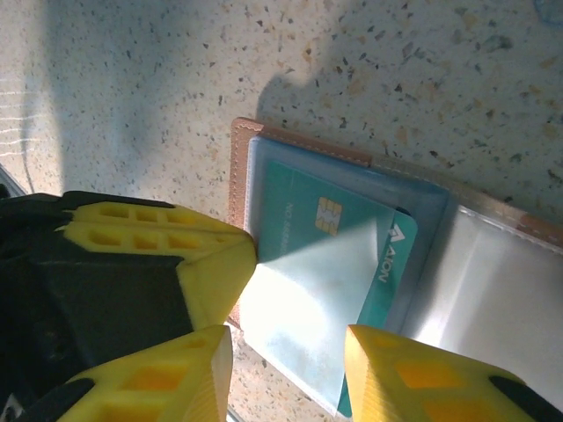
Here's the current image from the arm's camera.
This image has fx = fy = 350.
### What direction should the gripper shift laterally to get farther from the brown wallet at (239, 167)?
right

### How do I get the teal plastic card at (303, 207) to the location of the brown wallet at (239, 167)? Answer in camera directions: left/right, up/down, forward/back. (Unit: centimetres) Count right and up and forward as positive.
-2.5, 1.8, 3.2

